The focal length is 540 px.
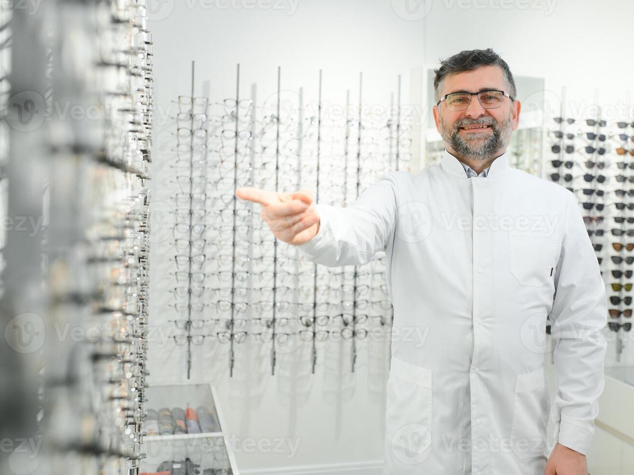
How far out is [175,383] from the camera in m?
3.59

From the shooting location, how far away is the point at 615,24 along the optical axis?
422 cm

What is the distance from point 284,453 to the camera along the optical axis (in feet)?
12.4

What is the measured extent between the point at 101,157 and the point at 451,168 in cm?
169

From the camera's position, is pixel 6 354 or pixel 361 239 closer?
pixel 6 354

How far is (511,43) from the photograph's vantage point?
4.05 m

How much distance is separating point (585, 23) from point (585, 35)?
0.09 meters

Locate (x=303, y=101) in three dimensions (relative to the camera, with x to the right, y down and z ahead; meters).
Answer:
(-0.09, -0.93, 3.70)

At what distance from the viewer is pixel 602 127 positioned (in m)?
4.11

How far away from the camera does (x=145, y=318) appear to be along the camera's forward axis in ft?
7.00

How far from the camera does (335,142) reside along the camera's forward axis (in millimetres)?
3736

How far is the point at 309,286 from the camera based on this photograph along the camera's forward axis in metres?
3.73

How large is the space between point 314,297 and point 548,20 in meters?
2.75

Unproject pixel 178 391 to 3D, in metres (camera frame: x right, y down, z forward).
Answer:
(-0.81, 0.90, 3.17)

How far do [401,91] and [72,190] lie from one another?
3764 millimetres

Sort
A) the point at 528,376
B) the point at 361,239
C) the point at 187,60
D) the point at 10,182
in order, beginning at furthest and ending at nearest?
the point at 187,60
the point at 528,376
the point at 361,239
the point at 10,182

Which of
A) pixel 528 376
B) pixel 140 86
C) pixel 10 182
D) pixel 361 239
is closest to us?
pixel 10 182

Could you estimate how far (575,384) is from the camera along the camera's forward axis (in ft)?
6.20

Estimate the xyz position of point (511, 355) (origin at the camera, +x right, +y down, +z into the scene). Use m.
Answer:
(0.65, 0.40, 1.82)

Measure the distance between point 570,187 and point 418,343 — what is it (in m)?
2.84

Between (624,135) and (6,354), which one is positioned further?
(624,135)

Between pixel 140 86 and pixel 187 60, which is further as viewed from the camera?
pixel 187 60

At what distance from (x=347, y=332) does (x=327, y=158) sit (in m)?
1.23
